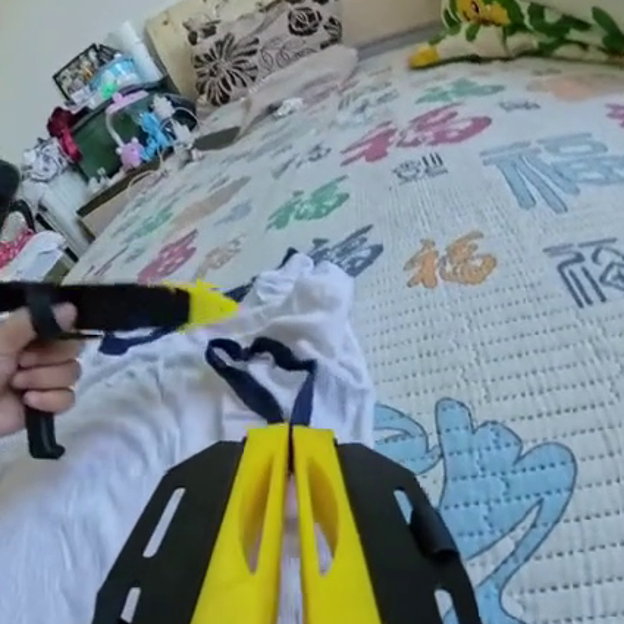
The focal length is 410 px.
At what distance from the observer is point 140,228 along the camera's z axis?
102.4 cm

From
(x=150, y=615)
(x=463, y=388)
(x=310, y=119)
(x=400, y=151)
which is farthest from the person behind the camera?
(x=310, y=119)

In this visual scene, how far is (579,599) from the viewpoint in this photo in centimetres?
12.1

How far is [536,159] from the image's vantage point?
1.369ft

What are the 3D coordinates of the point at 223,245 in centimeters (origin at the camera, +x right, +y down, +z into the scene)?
(-12.2, -9.6, 58.1)

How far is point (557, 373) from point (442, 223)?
200mm

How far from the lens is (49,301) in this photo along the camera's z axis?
0.735ft

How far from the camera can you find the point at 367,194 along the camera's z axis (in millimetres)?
494

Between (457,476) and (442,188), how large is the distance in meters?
0.33

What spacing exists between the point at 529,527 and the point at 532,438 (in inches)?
1.93

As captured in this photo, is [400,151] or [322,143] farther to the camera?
[322,143]

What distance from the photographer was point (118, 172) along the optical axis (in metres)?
2.07

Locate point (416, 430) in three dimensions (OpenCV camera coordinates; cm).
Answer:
(6.0, 6.4, 22.1)

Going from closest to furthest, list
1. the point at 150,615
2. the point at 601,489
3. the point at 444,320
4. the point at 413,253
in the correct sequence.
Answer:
the point at 150,615 < the point at 601,489 < the point at 444,320 < the point at 413,253

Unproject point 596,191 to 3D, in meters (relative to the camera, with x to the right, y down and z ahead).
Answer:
(0.257, -0.127, 0.332)

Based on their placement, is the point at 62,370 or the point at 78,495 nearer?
the point at 62,370

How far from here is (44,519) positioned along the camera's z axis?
304mm

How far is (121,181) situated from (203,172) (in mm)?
981

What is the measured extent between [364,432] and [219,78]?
1880 mm

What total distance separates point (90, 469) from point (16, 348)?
162 millimetres

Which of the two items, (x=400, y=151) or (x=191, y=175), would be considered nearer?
(x=400, y=151)

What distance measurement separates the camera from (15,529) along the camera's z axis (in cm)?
31.4

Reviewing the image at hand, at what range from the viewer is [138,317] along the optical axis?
262 millimetres
